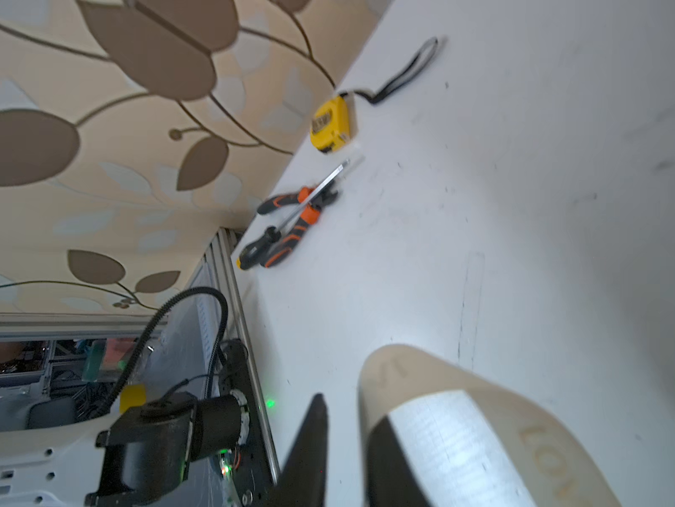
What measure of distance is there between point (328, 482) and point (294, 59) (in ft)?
1.614

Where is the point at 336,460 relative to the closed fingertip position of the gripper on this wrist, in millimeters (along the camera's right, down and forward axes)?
(-2, 144, 192)

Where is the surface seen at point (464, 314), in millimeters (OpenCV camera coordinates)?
(101, 44, 222)

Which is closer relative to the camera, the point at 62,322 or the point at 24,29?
the point at 24,29

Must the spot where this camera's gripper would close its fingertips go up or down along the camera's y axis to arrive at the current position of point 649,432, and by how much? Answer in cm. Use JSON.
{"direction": "down", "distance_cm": 4.0}

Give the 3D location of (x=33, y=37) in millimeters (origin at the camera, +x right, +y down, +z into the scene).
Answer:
(-312, -207, 295)

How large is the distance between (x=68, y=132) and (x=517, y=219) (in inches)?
20.10

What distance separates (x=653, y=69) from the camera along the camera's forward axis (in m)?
0.165

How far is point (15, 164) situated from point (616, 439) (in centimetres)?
63.1

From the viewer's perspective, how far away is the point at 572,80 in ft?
0.632

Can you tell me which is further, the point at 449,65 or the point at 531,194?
the point at 449,65

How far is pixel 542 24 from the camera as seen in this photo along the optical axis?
8.35 inches

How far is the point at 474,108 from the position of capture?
0.240 meters

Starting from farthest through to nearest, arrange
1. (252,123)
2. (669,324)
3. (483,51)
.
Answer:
1. (252,123)
2. (483,51)
3. (669,324)

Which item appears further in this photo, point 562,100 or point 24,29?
point 24,29

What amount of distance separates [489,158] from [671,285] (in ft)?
0.430

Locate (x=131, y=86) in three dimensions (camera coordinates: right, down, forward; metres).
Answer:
(-0.255, -0.194, 0.353)

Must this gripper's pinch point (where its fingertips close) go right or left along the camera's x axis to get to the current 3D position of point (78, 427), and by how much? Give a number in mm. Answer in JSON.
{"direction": "left", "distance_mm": 255}

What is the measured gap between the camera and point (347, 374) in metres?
0.294

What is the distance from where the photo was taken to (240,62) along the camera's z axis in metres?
0.380

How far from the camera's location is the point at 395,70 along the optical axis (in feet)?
1.021

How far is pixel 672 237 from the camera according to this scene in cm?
15.0

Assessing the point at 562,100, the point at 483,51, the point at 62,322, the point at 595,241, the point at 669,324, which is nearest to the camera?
the point at 669,324

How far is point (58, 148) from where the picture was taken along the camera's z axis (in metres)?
0.371

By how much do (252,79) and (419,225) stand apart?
1.044 ft

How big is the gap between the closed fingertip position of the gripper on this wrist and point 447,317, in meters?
0.162

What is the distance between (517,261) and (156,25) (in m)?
0.436
